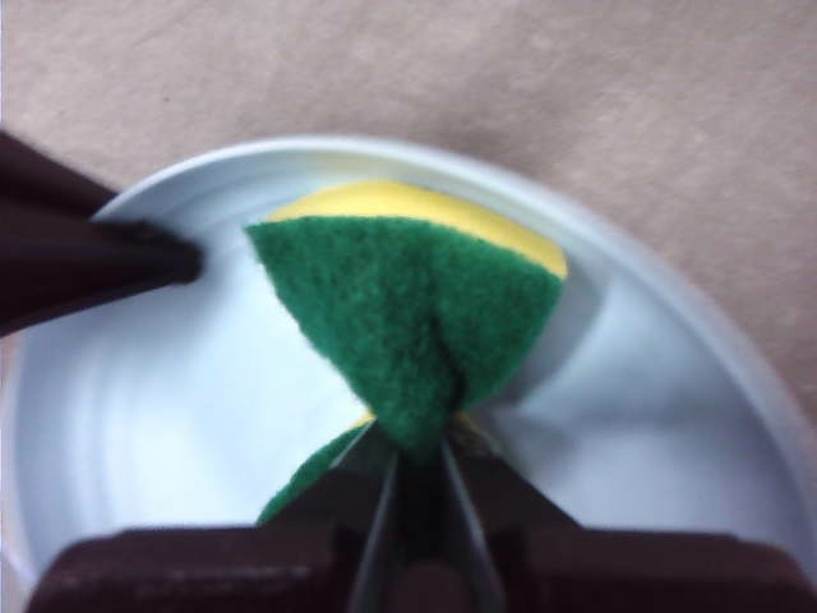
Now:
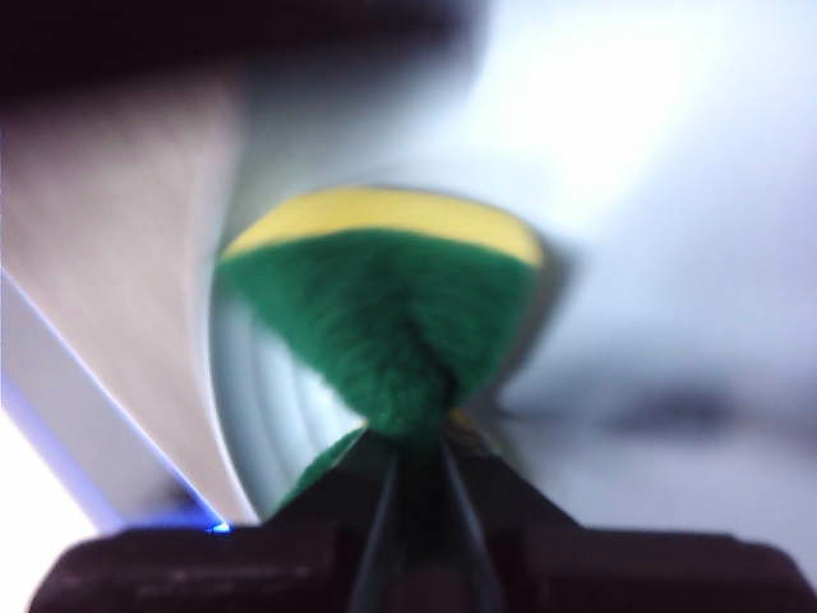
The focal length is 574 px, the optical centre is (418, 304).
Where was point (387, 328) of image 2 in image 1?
moved
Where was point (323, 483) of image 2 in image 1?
on the gripper
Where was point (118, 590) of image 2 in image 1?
on the gripper
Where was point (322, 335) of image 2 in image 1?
moved
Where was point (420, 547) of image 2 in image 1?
on the gripper
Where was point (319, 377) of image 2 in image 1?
moved
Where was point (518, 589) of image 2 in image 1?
on the gripper
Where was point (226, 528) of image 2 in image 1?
on the gripper
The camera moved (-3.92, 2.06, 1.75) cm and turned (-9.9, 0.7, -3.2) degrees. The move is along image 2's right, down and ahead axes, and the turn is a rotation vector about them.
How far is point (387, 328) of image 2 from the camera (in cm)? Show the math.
In image 1: it moved, so can't triangulate
Estimated depth ≈ 12.7 cm
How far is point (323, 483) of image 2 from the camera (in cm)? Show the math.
In image 1: it moves with the camera, so can't triangulate
Estimated depth ≈ 9.2 cm
